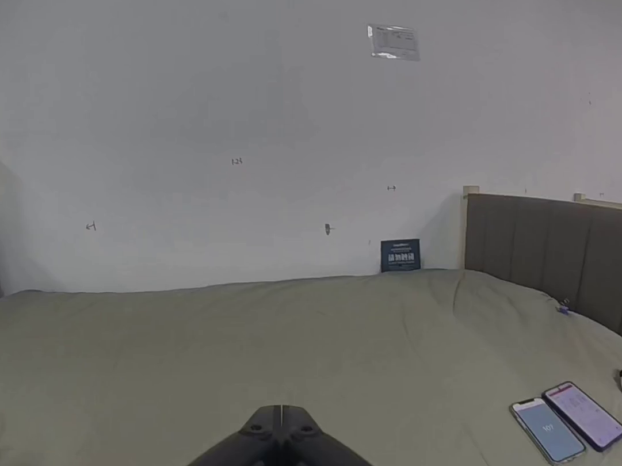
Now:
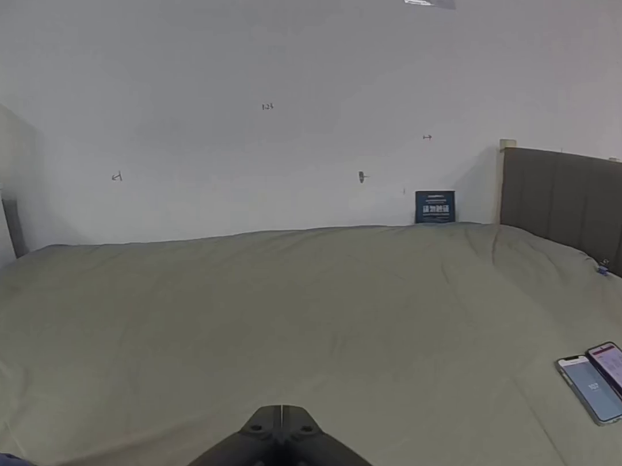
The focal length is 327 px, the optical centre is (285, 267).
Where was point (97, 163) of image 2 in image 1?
[73, 211]
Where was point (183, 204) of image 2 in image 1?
[155, 255]
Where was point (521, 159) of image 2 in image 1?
[484, 205]
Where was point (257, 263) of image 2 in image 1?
[224, 317]
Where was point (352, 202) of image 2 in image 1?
[319, 254]
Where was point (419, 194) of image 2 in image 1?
[384, 244]
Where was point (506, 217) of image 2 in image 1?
[470, 262]
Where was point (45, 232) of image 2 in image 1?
[20, 277]
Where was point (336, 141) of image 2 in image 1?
[303, 194]
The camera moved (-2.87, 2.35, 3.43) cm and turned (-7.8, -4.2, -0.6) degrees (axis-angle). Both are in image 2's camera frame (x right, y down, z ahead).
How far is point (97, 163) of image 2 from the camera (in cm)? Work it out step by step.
In image 1: (73, 211)
Lens distortion: too large to triangulate
Depth by eye ≈ 115.9 cm
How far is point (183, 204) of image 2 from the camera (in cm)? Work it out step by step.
In image 1: (155, 255)
Lens distortion: too large to triangulate
Depth by eye ≈ 121.6 cm
